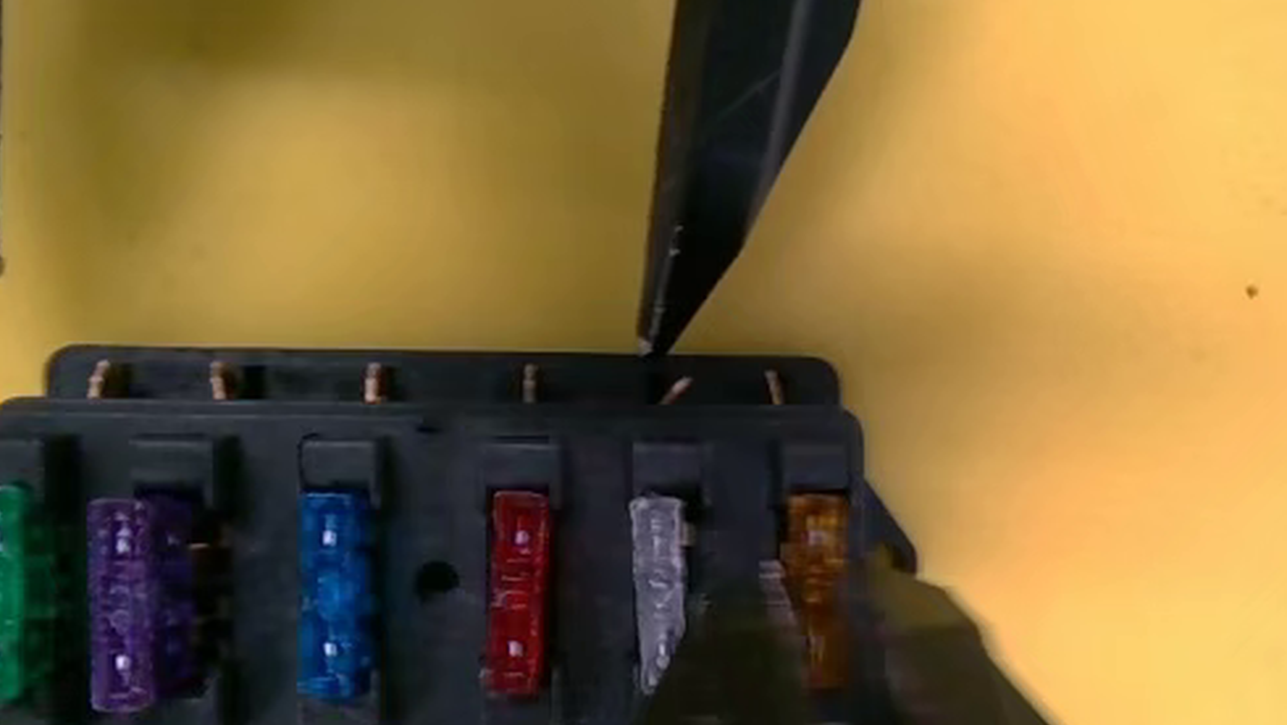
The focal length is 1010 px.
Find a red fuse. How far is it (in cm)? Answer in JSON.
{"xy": [521, 524], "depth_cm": 10.8}
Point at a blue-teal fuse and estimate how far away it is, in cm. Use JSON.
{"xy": [340, 655], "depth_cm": 10.4}
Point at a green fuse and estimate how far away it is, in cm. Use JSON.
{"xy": [1, 568], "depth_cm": 9.6}
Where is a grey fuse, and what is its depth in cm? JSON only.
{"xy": [655, 516], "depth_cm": 11.0}
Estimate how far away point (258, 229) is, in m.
0.125
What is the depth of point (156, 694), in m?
0.098
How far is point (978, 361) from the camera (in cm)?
13.1
